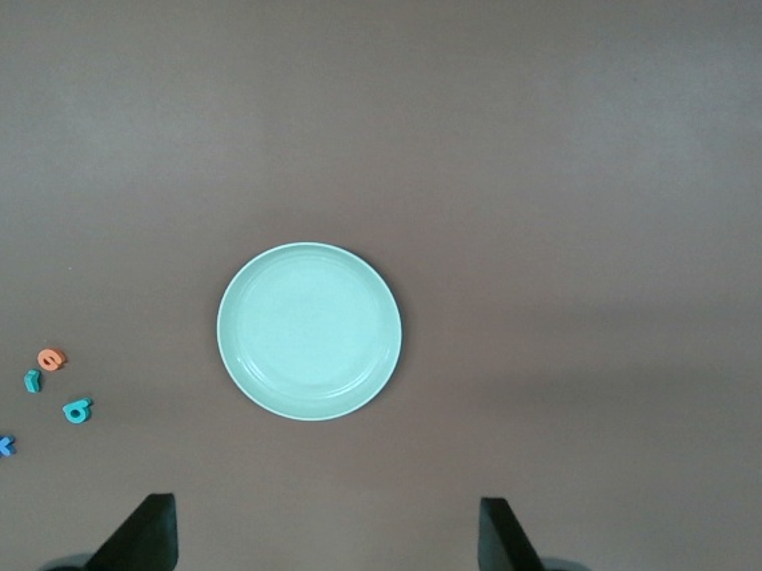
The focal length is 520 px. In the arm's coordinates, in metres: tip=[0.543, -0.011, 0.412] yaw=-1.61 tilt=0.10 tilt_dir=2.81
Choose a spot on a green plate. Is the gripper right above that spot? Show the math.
Green plate: at (308, 326)
Spot straight below the gripper: (363, 298)
Error right in the image ≈ -0.062 m
Error up in the image ≈ -0.031 m
Image right, in the arm's axes = (cos(yaw), sin(yaw)) = (cos(-1.61), sin(-1.61)) = (-0.039, -0.999)
Image up, in the arm's axes = (-sin(yaw), cos(yaw)) = (0.999, -0.039)
Move = error right × image right + error up × image up = -0.062 × (-0.039, -0.999) + (-0.031) × (0.999, -0.039) = (-0.029, 0.063) m
Target = tip + move = (0.543, -0.011) + (-0.029, 0.063) = (0.514, 0.052) m
Length of the move = √((-0.029)² + 0.063²) = 0.069 m
Lined up (within 0.02 m)? 0.069 ≥ 0.02, so no
